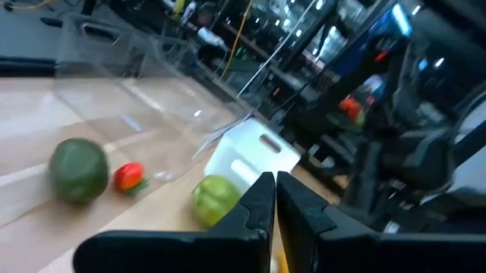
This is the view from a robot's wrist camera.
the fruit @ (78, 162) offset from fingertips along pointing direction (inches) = 4
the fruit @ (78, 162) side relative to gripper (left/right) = left
